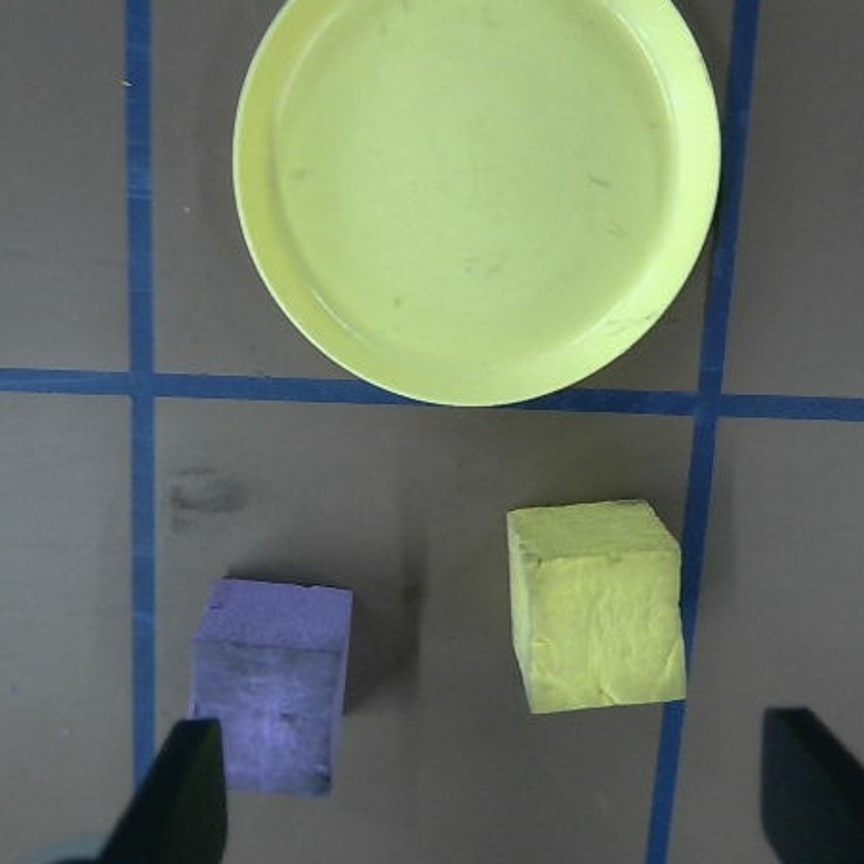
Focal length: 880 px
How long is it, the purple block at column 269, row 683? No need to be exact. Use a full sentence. The span of the purple block at column 269, row 683 along its longest direction is 0.08 metres.
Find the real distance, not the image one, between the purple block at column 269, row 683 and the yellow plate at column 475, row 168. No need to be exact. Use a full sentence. A string stretched from the purple block at column 269, row 683 to the yellow plate at column 475, row 168 would measure 0.22 metres.
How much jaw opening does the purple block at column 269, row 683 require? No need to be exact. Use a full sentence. Side to side, the width of the purple block at column 269, row 683 is about 0.06 metres.
